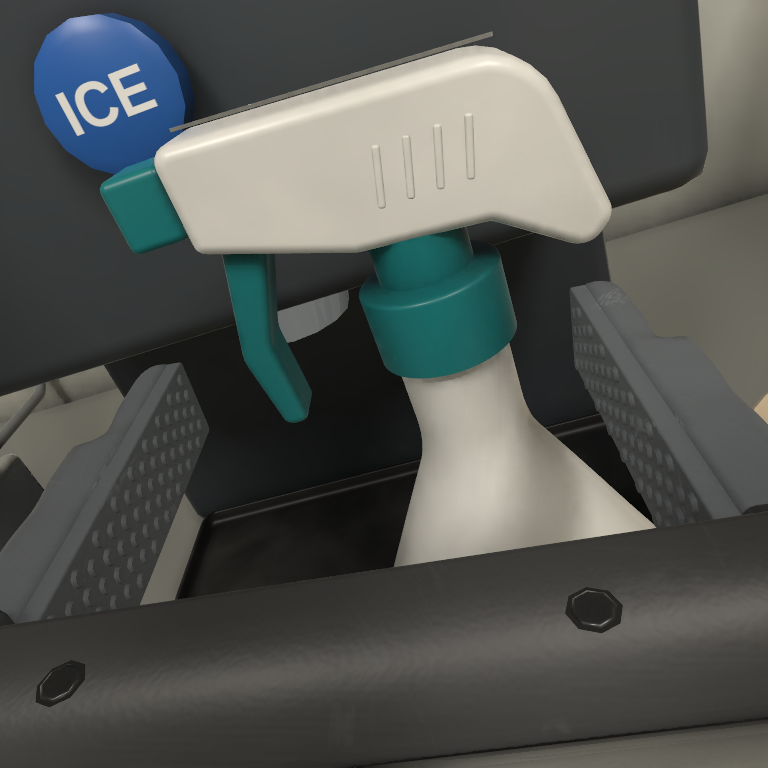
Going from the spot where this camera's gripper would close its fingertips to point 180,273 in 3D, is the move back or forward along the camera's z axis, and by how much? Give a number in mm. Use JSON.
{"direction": "forward", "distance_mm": 60}

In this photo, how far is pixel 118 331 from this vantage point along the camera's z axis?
0.732 ft

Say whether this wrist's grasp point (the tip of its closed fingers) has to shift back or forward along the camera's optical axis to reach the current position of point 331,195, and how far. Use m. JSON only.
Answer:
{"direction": "back", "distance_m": 0.025}

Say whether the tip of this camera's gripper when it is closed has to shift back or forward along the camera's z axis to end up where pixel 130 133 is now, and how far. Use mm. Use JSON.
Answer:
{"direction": "forward", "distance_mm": 25}

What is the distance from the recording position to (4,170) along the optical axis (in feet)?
0.642

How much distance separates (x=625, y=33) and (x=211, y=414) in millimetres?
333

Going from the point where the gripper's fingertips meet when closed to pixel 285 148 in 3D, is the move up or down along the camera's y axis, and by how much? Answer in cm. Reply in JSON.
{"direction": "up", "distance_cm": 3.9}

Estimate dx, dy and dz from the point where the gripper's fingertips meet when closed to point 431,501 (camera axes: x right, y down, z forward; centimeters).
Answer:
(1.4, 3.6, 1.7)

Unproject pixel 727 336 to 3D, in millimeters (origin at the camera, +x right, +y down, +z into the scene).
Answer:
(249, -34, 473)

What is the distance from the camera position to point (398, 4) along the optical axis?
0.173m

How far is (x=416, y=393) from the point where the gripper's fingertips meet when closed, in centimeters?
1.2

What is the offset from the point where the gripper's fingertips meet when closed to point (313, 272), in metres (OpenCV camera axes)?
(-0.021, -0.031, 0.059)

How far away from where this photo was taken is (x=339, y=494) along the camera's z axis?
0.459m

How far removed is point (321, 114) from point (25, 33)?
4.42 inches

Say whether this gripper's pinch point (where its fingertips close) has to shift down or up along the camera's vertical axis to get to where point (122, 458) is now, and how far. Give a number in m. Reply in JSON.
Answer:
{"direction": "down", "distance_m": 0.019}

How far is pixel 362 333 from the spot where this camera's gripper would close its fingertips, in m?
0.250

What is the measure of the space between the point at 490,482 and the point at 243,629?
103 mm

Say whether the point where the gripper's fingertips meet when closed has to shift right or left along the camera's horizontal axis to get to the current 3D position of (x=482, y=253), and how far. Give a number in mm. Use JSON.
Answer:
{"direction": "right", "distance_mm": 23}

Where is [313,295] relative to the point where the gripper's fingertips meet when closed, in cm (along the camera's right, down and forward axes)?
(-2.2, -2.5, 6.6)

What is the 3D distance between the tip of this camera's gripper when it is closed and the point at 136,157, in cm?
9.3
